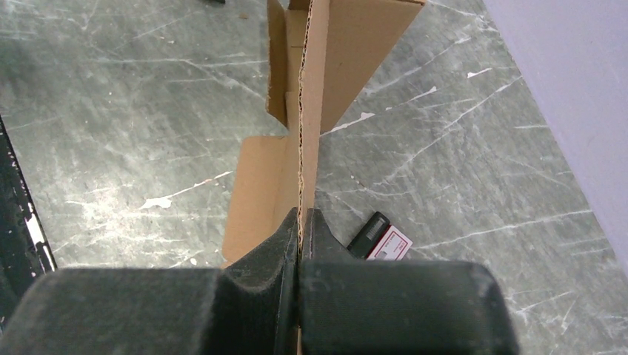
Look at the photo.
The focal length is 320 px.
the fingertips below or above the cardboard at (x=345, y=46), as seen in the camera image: below
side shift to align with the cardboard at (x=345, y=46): right: 2.3 centimetres
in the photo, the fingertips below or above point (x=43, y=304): above
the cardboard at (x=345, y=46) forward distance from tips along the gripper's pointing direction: 13.0 centimetres
